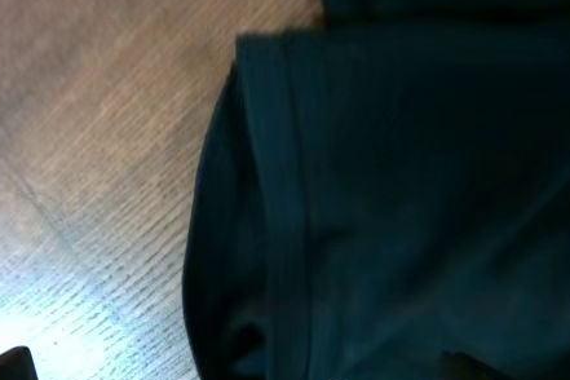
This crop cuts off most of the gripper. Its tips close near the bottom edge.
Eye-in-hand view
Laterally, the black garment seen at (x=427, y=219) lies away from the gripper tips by 0.07m to the right.
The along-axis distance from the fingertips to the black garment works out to 0.07m.
